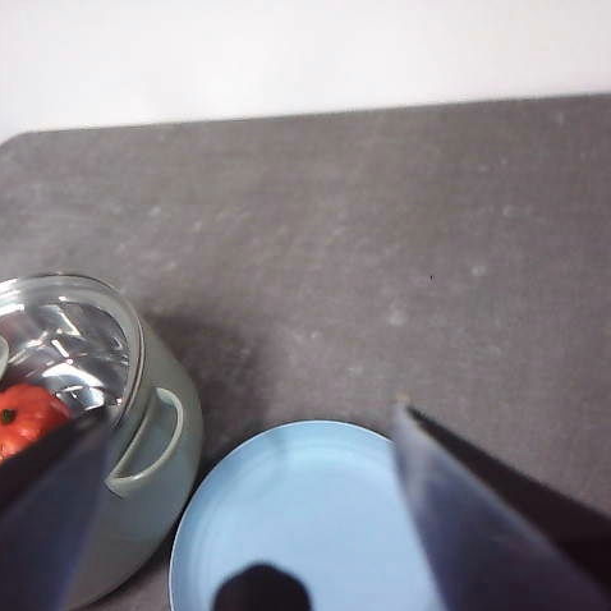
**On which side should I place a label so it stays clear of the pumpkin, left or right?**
Right

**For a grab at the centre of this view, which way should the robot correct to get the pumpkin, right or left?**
Left

